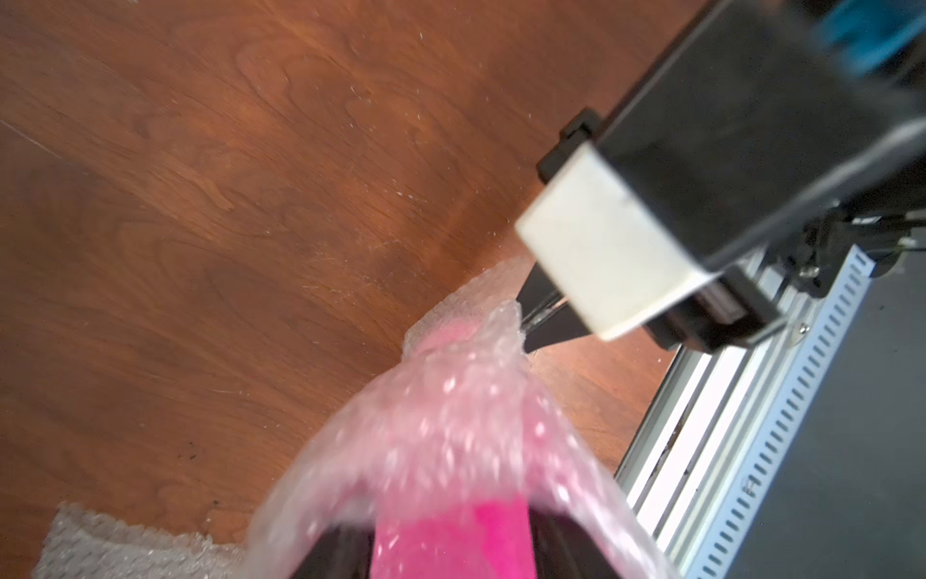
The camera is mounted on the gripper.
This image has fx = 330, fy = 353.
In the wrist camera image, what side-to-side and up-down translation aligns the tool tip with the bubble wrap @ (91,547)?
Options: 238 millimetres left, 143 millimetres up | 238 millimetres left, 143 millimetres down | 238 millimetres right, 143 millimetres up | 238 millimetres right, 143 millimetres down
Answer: 238 millimetres left, 143 millimetres down
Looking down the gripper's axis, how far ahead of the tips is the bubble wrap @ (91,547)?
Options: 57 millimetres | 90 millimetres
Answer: 57 millimetres
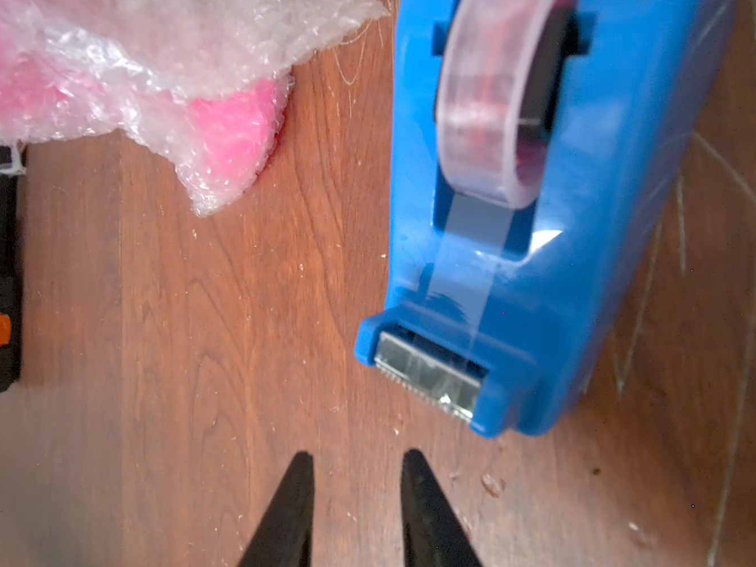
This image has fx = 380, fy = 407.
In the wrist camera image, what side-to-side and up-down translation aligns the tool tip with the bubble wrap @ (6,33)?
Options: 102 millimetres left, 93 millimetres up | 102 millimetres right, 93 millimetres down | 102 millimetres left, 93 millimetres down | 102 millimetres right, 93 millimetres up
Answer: 102 millimetres left, 93 millimetres up
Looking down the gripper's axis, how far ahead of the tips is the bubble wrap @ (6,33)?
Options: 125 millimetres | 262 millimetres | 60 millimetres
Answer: 60 millimetres
